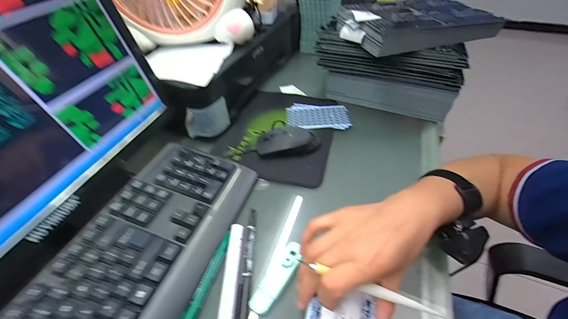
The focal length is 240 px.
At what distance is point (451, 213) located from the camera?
25.8 centimetres

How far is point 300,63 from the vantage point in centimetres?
71.7

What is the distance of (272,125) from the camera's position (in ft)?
1.587

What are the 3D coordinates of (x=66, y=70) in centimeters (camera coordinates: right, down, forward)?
(-24.2, -9.9, 26.6)

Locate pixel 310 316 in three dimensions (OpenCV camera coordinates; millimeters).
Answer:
(27, 157, 239)

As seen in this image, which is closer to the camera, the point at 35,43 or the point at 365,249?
the point at 365,249

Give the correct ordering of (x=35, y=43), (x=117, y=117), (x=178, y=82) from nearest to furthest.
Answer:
(x=35, y=43) → (x=117, y=117) → (x=178, y=82)

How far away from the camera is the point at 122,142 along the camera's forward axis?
337 mm

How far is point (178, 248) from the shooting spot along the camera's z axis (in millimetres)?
289

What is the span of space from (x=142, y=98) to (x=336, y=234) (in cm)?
33.1

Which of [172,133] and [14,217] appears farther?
[172,133]

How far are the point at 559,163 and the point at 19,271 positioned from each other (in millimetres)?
685

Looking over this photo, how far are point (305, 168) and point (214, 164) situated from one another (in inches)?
5.86

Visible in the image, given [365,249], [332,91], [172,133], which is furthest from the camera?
[332,91]

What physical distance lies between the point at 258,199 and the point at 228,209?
0.158 feet

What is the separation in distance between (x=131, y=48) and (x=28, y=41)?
0.359 ft

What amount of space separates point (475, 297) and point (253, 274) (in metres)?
0.579

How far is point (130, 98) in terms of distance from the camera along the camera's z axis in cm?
33.7

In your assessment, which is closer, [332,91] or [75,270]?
[75,270]

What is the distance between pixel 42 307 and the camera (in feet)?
0.781

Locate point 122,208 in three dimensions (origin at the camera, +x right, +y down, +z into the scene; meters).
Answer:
(-0.211, 0.064, 0.314)

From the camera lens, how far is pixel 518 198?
0.946 ft

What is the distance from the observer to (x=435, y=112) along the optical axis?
0.471 metres
